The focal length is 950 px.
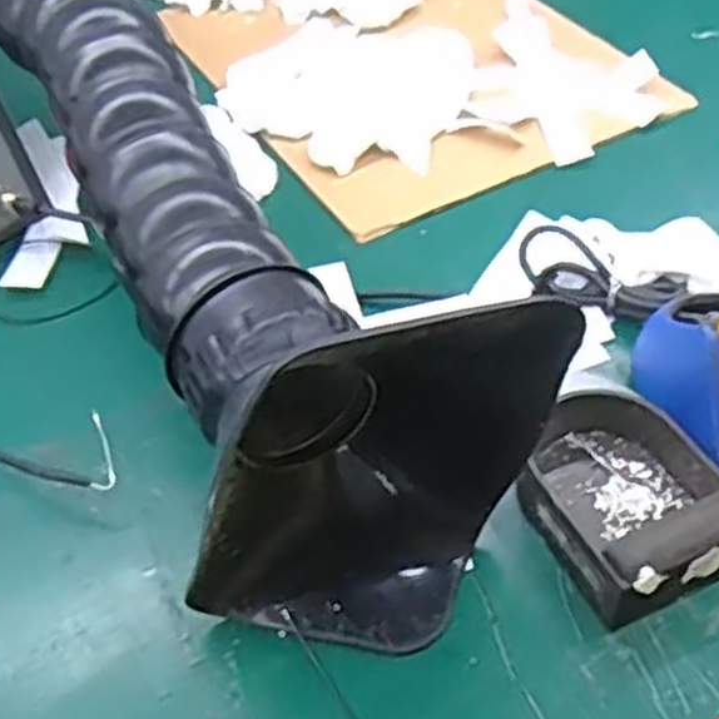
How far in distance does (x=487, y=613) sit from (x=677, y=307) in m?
0.170

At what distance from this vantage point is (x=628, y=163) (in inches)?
24.11

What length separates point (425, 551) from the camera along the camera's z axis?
16.42 inches

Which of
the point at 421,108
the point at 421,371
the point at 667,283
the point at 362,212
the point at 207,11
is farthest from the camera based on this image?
the point at 207,11

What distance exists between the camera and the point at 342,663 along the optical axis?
389 mm

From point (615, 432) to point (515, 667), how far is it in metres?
0.129

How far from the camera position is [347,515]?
412 mm

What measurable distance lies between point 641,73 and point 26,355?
17.42 inches

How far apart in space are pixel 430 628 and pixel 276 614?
0.216ft

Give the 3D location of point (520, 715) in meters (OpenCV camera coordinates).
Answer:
(0.063, 0.139, 0.371)

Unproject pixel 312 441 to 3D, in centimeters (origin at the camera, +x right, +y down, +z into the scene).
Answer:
(-2.0, 3.6, 41.1)

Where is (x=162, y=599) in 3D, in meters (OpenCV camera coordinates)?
(-0.087, 0.106, 0.419)

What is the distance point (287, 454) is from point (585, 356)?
0.185 metres

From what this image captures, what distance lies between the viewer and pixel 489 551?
16.79 inches

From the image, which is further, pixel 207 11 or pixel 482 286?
pixel 207 11

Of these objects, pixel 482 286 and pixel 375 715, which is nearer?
pixel 375 715

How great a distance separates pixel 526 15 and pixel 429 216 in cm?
22.2

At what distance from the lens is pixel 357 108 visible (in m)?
0.654

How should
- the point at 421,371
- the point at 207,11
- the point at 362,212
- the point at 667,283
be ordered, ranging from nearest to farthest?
1. the point at 421,371
2. the point at 667,283
3. the point at 362,212
4. the point at 207,11

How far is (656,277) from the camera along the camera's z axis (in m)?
0.527

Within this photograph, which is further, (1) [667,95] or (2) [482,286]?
(1) [667,95]

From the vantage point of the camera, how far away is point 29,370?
1.714ft

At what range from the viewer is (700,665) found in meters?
0.379
